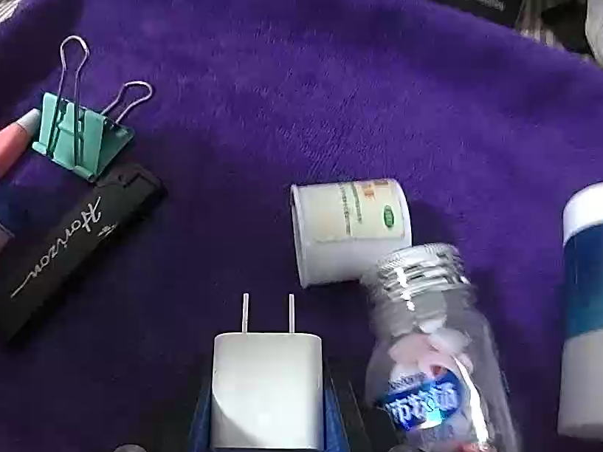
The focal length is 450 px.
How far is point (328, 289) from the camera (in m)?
0.140
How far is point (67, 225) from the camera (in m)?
0.147
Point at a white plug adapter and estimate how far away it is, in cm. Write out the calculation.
Pixel: (268, 377)
Edges: (212, 374), (322, 374)
Size in the image = 322 − 212 = 110 px
Actual size ≈ 2.6 cm
Distance = focal length × actual size ÷ size in the image = 450 × 2.6 ÷ 110 = 10.6 cm
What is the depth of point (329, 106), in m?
0.174
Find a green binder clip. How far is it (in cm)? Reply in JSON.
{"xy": [88, 146], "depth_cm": 16.2}
